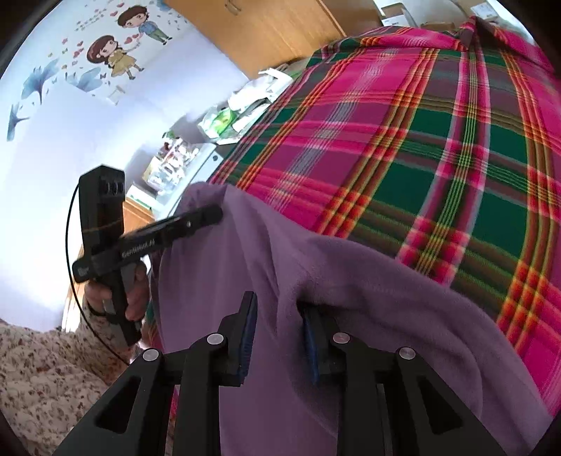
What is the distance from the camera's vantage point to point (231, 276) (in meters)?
0.178

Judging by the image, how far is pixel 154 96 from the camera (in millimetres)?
883

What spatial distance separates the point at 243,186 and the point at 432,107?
228 mm

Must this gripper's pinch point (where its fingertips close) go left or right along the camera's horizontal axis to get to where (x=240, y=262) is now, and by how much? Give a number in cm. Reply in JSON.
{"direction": "left", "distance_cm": 3.4}

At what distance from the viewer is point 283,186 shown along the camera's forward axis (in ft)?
0.678

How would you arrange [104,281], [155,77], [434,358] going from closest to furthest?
[434,358] → [104,281] → [155,77]

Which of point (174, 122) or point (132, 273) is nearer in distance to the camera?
point (132, 273)

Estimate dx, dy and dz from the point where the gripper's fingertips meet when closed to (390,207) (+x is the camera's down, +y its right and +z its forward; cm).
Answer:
(-5.9, 7.4, 0.2)

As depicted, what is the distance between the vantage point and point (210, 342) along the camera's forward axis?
7.5 cm

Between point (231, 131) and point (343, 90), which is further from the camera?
point (231, 131)

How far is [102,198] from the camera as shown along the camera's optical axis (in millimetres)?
156

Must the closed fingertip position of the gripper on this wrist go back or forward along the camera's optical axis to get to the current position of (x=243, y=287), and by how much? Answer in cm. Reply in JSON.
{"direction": "forward", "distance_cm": 3.7}

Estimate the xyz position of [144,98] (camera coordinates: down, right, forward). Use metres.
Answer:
(-0.815, -0.772, 0.852)

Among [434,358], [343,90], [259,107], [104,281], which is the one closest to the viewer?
[434,358]

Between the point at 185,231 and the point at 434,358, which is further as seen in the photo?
the point at 185,231

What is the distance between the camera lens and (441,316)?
0.081 meters

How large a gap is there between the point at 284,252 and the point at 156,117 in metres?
1.308

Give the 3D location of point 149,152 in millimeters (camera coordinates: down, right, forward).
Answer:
(-518, -756, 1017)

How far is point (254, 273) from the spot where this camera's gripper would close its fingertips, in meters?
0.035

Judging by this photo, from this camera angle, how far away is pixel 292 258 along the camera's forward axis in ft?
0.414

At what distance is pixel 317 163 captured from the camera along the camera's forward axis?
19.2 centimetres

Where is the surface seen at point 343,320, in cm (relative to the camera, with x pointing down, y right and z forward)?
(4.6, 3.7, 11.6)

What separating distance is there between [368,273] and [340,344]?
48mm

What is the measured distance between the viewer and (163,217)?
83.2 cm

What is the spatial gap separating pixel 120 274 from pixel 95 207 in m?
0.082

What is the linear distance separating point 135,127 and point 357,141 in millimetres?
1278

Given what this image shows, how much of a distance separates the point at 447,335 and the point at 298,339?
0.078 meters
